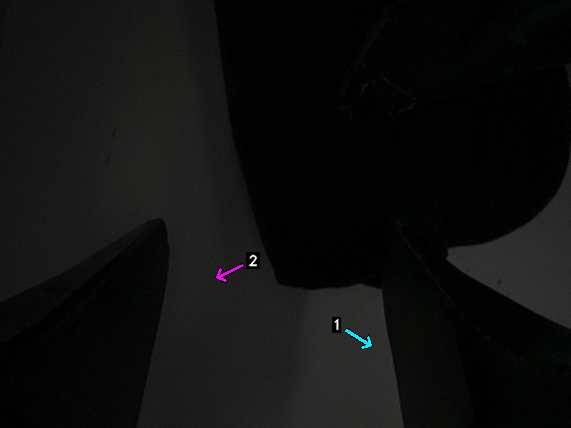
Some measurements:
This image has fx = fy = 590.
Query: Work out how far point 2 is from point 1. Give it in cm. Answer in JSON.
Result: {"estimate_cm": 6.0}
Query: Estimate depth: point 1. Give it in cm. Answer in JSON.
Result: {"estimate_cm": 20.6}
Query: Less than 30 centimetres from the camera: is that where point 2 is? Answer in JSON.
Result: {"estimate": true}
